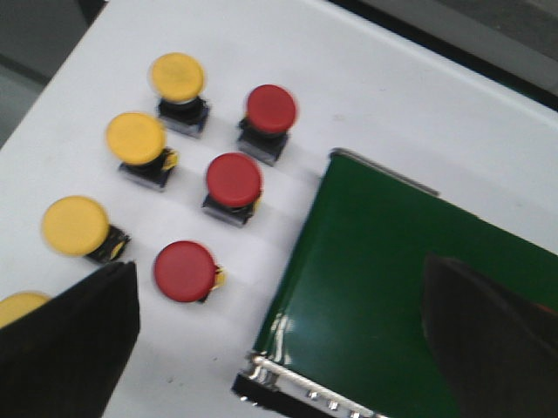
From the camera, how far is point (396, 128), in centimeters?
about 39.8 cm
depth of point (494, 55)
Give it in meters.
about 0.417 m
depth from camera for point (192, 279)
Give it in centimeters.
about 25.8 cm
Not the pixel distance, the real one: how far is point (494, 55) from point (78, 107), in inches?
about 15.2 in
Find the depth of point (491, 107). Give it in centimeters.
about 42.3 cm
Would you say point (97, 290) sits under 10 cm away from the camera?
yes
